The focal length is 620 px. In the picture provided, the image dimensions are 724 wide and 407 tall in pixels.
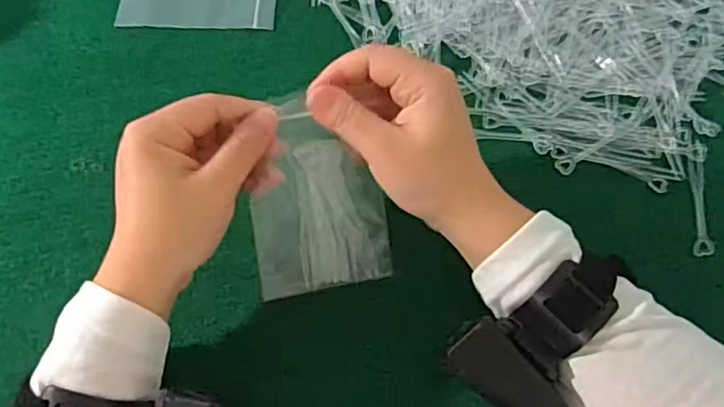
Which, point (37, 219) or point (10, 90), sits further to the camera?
point (10, 90)

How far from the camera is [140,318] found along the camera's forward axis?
30.7cm

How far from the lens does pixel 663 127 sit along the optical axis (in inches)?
16.96

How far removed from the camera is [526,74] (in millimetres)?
447

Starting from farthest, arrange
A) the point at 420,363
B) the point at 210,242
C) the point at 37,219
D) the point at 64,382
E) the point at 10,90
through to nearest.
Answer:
the point at 10,90 → the point at 37,219 → the point at 420,363 → the point at 210,242 → the point at 64,382

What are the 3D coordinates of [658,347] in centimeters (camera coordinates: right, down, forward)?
(14.7, 7.1, 30.3)

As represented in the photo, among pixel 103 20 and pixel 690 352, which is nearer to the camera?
pixel 690 352

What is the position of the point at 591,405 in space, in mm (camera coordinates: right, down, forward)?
(119, 105, 318)

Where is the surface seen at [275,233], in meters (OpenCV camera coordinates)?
(-0.050, 0.017, 0.357)

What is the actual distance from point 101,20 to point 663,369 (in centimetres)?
44.7

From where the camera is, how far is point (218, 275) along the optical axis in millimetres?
382

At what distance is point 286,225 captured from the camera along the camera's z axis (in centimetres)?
35.8

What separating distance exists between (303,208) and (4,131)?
233 mm

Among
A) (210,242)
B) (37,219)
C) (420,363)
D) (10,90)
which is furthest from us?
(10,90)

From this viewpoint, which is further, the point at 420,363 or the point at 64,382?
the point at 420,363

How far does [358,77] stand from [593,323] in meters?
0.17

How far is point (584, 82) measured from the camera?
44.3 cm

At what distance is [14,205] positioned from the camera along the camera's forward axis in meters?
0.41

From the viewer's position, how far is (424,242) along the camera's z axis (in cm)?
36.9

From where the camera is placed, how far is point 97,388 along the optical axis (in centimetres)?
28.8

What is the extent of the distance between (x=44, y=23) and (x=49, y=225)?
17.4 cm

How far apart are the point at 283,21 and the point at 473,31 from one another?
0.14m

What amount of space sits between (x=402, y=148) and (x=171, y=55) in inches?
9.00
